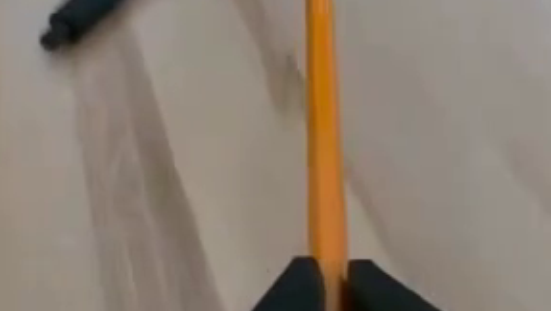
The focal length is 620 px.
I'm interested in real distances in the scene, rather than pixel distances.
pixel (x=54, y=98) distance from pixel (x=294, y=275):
0.113 meters
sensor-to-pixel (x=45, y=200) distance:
0.155 meters
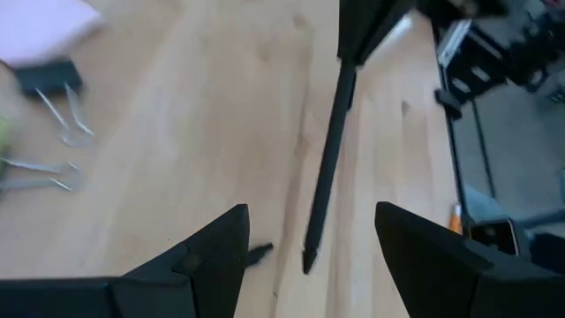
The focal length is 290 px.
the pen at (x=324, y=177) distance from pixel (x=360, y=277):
0.127 meters
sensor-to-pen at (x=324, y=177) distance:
0.167 meters
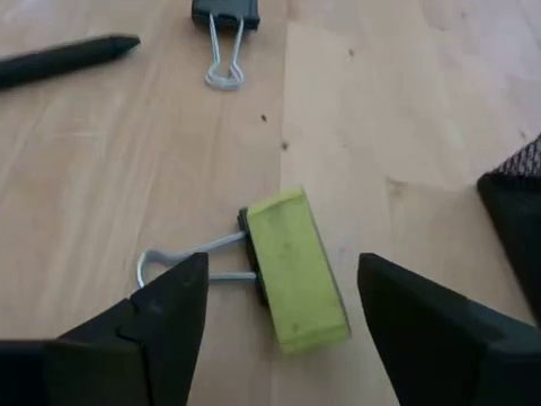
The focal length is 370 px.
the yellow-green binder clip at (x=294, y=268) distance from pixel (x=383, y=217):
0.058 meters
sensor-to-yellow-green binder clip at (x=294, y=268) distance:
0.106 meters
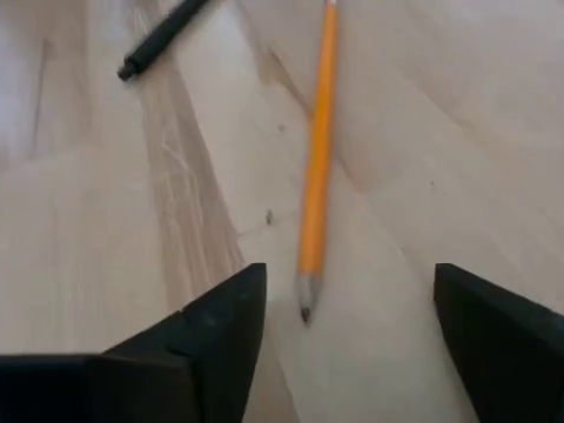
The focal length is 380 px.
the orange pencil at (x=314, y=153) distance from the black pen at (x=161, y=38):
0.123 meters
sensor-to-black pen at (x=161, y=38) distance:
0.211 meters
